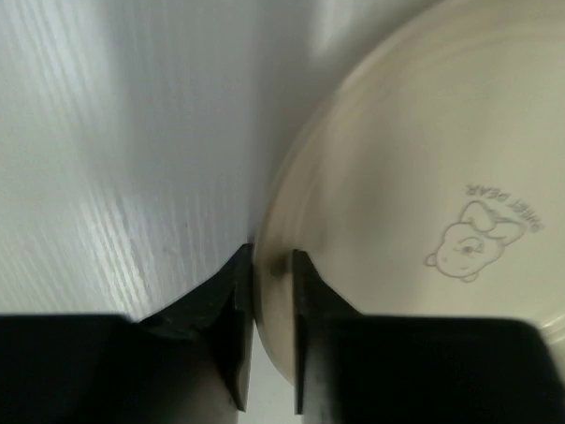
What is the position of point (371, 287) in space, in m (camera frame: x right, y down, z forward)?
(0.039, 0.033, 0.159)

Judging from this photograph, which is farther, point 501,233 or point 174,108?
point 501,233

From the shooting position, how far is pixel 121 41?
11.3 cm

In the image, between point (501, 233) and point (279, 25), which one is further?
point (501, 233)

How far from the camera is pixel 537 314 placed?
179 millimetres

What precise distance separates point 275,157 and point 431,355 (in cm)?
10.9

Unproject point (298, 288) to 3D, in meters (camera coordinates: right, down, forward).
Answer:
(0.004, 0.021, 0.099)

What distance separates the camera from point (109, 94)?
120mm

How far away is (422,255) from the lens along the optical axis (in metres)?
0.153

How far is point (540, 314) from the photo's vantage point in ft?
0.586

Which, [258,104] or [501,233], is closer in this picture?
[258,104]

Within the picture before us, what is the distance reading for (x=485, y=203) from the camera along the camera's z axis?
142 millimetres

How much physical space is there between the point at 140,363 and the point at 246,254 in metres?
0.092

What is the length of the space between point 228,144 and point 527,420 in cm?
11.8

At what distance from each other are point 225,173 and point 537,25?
11.0 cm

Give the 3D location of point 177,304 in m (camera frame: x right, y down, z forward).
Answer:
(-0.025, 0.022, 0.087)

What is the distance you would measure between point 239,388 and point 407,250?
9.0 centimetres

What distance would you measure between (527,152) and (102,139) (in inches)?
5.95

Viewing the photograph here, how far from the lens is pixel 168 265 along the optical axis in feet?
0.507

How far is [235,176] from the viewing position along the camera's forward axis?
0.138 meters

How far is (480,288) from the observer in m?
0.167
